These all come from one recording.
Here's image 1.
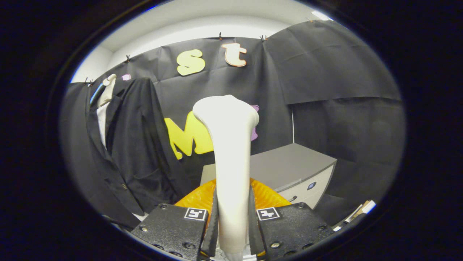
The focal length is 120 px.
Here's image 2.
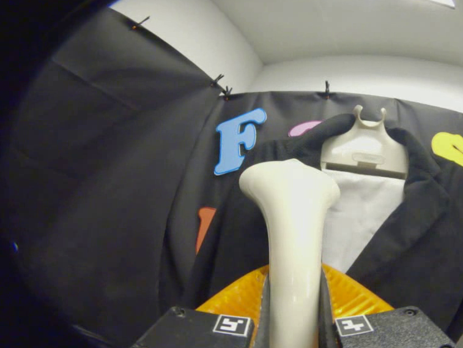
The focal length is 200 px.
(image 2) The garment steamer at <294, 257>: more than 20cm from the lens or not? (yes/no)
no
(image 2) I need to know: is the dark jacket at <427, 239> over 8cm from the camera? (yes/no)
yes
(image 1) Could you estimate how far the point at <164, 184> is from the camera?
The distance between the lens and the point at <164, 184> is 27.9cm.
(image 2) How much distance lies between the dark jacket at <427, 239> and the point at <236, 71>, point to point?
Measured point to point, the dark jacket at <427, 239> and the point at <236, 71> are 191.6cm apart.
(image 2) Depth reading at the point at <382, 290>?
The point at <382, 290> has a depth from the camera of 12.4cm.
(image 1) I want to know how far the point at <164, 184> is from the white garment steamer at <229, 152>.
A string stretched from the point at <164, 184> to the white garment steamer at <229, 152> would measure 30.8cm.
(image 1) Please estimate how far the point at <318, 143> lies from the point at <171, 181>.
Going straight from the point at <318, 143> to the point at <171, 181> covers 86.4cm.
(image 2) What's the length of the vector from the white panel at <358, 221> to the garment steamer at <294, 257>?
From the white panel at <358, 221> to the garment steamer at <294, 257> it is 13.2cm.
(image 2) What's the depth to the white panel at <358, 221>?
The white panel at <358, 221> has a depth from the camera of 18.5cm.
